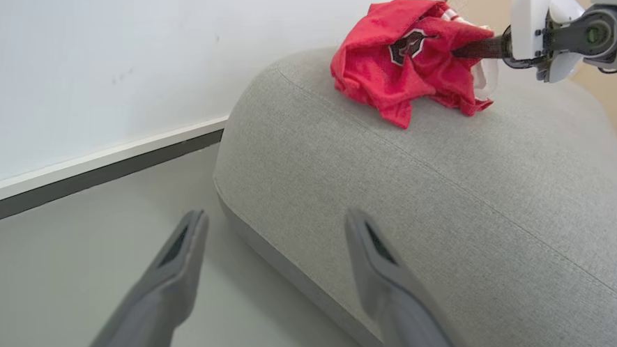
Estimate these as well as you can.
Farther one, point x=541, y=33 or the dark baseboard at pixel x=31, y=194?
The dark baseboard at pixel x=31, y=194.
How much more distant than point x=475, y=311 is point x=319, y=322? Report lengths in meters.
0.187 meters.
Is distance camera to the grey seat at pixel x=449, y=205 smaller than 0.7 meters? Yes or no?
Yes.
Tell me how far into the scene point x=73, y=233 sits, measured from the camera. Report lengths in meters.
0.502 meters.
distance from camera to point x=393, y=47? Report lengths in meters.
0.425 meters.
